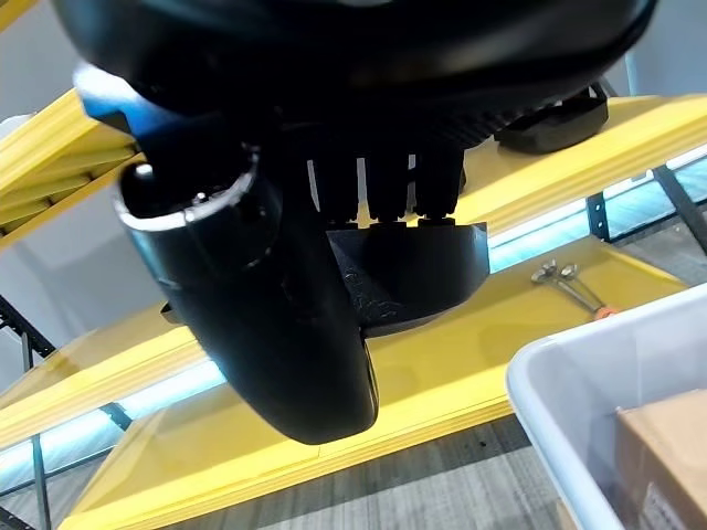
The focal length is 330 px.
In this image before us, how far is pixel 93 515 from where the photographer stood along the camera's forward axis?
80.2cm

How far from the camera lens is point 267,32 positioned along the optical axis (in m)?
0.043

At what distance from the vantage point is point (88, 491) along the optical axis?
0.883 metres

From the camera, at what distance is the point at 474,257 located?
3.83 inches

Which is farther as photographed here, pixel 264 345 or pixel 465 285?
pixel 465 285

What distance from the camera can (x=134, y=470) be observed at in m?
0.873

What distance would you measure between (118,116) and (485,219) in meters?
0.401

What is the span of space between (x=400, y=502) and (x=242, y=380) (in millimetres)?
798

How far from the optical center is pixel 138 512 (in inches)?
29.38

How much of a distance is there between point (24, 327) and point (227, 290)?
1295 mm

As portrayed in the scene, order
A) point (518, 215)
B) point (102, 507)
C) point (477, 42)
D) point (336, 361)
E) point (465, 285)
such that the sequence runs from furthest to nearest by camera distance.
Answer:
1. point (102, 507)
2. point (518, 215)
3. point (465, 285)
4. point (336, 361)
5. point (477, 42)

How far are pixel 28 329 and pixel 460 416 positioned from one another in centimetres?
119.2

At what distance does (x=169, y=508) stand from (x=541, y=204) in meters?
0.918

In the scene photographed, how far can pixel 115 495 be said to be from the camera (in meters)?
0.828

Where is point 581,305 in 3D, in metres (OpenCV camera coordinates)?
(0.475, 0.066, 0.689)

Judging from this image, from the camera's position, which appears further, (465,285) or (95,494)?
(95,494)

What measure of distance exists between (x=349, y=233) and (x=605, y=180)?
0.431 metres

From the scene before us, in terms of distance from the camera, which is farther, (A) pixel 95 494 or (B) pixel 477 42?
(A) pixel 95 494

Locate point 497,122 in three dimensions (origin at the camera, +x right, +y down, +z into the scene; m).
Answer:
(0.026, -0.027, 0.060)

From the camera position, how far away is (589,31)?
4.6cm

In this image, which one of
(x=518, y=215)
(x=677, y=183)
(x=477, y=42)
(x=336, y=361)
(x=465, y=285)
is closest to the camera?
(x=477, y=42)

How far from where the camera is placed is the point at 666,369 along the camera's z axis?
1.079ft

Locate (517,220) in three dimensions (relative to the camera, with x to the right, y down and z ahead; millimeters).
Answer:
(198, -64, 400)
